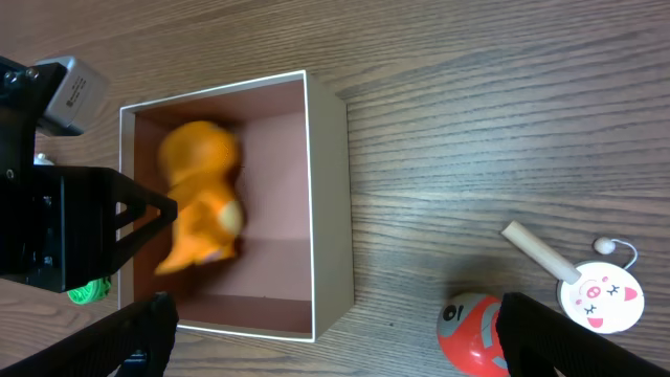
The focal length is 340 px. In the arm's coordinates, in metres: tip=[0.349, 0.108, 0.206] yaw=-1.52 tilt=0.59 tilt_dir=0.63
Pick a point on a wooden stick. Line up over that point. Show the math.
Wooden stick: at (519, 236)
Going straight down, the gripper lands at: (417, 240)
Gap right in the image ≈ 0.078 m
Gap up in the image ≈ 0.008 m
Image right, in the arm's axes = (cos(yaw), sin(yaw)) = (cos(-1.52), sin(-1.52)) = (0.051, -0.999)
Image up, in the arm's axes = (-sin(yaw), cos(yaw)) = (0.999, 0.051)
Move = gap right × image right + gap up × image up = 0.078 × (0.051, -0.999) + 0.008 × (0.999, 0.051) = (0.012, -0.078) m
Target = tip + move = (0.349, 0.108) + (0.012, -0.078) = (0.361, 0.030) m
Length of the move = √(0.012² + (-0.078)²) = 0.079 m
Lined up before moving (within 0.02 m)? 0.079 ≥ 0.02, so no
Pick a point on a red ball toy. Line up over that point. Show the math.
Red ball toy: at (468, 315)
Going straight down, the gripper lands at: (417, 240)
Gap right in the image ≈ 0.040 m
Gap up in the image ≈ -0.045 m
Image right, in the arm's axes = (cos(yaw), sin(yaw)) = (cos(-1.52), sin(-1.52)) = (0.051, -0.999)
Image up, in the arm's axes = (-sin(yaw), cos(yaw)) = (0.999, 0.051)
Move = gap right × image right + gap up × image up = 0.040 × (0.051, -0.999) + (-0.045) × (0.999, 0.051) = (-0.043, -0.042) m
Target = tip + move = (0.349, 0.108) + (-0.043, -0.042) = (0.306, 0.066) m
Length of the move = √((-0.043)² + (-0.042)²) = 0.060 m
Lined up before moving (within 0.02 m)? 0.060 ≥ 0.02, so no
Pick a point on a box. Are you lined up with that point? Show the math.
Box: at (275, 293)
Going straight down, the gripper lands at: (417, 240)
Gap right in the image ≈ -0.140 m
Gap up in the image ≈ -0.059 m
Image right, in the arm's axes = (cos(yaw), sin(yaw)) = (cos(-1.52), sin(-1.52)) = (0.051, -0.999)
Image up, in the arm's axes = (-sin(yaw), cos(yaw)) = (0.999, 0.051)
Move = gap right × image right + gap up × image up = -0.140 × (0.051, -0.999) + (-0.059) × (0.999, 0.051) = (-0.066, 0.137) m
Target = tip + move = (0.349, 0.108) + (-0.066, 0.137) = (0.283, 0.245) m
Length of the move = √((-0.066)² + 0.137²) = 0.152 m
Lined up (within 0.02 m)? 0.152 ≥ 0.02, so no
